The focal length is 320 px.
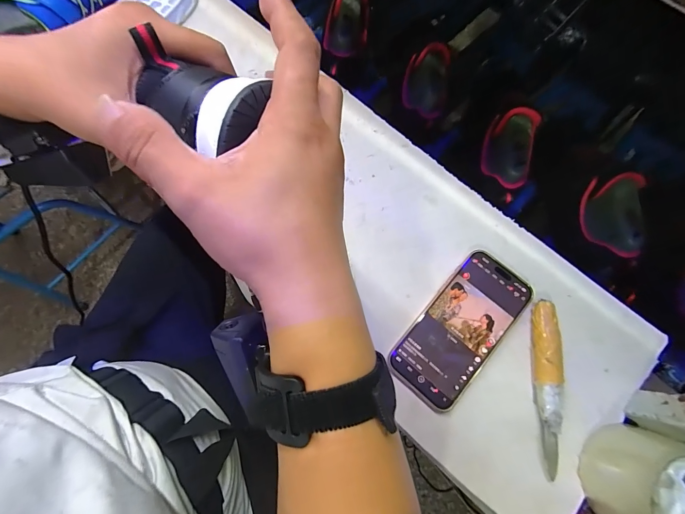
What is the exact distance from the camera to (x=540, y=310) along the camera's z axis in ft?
1.116

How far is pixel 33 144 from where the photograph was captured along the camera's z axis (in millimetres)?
227

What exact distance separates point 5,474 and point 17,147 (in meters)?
0.205

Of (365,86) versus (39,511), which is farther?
(365,86)

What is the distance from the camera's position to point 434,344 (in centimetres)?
33.6

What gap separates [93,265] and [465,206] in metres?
1.284

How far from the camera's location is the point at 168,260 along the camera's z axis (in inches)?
22.32

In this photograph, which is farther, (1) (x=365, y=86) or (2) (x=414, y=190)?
(1) (x=365, y=86)

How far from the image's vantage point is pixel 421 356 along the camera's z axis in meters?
0.334

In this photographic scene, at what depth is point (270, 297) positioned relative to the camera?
0.150m

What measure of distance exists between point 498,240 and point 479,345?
0.416 ft

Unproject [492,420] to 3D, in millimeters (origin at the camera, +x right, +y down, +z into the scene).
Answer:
(152, 166, 329)

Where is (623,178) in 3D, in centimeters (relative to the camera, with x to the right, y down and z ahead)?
(32.1, -8.9, 37.1)

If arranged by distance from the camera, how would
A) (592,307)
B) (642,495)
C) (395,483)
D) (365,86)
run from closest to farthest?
1. (395,483)
2. (642,495)
3. (592,307)
4. (365,86)

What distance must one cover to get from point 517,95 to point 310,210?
0.458m

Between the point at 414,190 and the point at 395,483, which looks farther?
the point at 414,190

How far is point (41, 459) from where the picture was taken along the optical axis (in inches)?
7.43

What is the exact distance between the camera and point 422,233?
38.5 cm

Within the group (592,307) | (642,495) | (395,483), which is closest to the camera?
(395,483)

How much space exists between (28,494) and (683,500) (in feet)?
1.381

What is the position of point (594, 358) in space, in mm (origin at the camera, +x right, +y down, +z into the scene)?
(268, 108, 345)

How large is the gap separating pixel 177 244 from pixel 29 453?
0.434 m

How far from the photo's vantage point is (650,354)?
0.340 m
